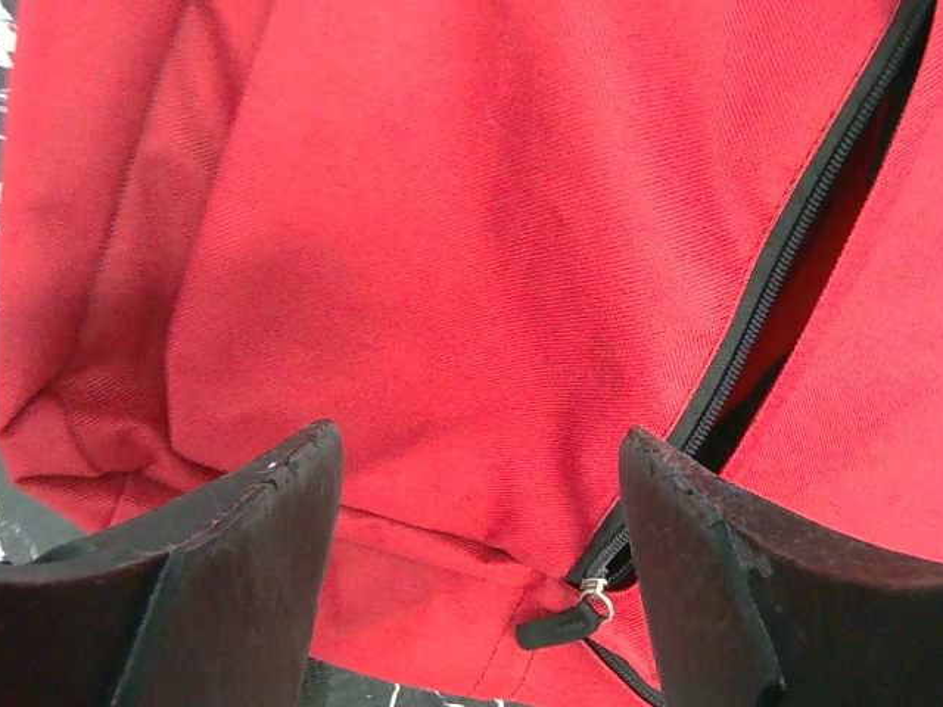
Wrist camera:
Relative to the black zipper located at 606,563, tell me if the red bag fabric located at 388,217 is right or left in the image.
Answer:
left
Going by the picture alone, is the black zipper located at 606,563 up or down from the red bag fabric located at 388,217? One word.
Answer:
down
Will moving the gripper forward by 0.03 metres overshoot the red bag fabric located at 388,217 at the fingertips?
Answer:
nope
